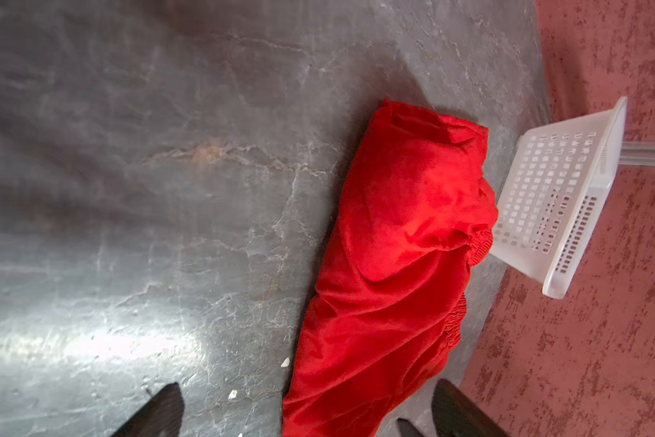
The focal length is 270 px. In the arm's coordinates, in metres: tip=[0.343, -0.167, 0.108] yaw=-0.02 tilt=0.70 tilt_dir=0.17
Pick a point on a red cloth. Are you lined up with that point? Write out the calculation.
Red cloth: pixel (416, 219)
Where the gripper would land if lowered vertically: (200, 285)
Gap right in the image ≈ 0.119 m
Gap up in the image ≈ 0.031 m
Image right, in the arm's axes = (cos(yaw), sin(yaw)) = (cos(-0.02), sin(-0.02)) = (1.000, -0.020)
Image up, in the arm's axes = (-sin(yaw), cos(yaw)) = (0.020, 1.000)
Move = gap right * image right + gap up * image up = 0.119 * (1.000, -0.020) + 0.031 * (0.020, 1.000) = (0.120, 0.029) m
New position = tip + move = (0.343, -0.167) + (0.120, 0.029) = (0.463, -0.138) m
Length of the move = sqrt(0.120^2 + 0.029^2) = 0.123 m
Lined up (within 0.02 m)? 0.123 >= 0.02, so no
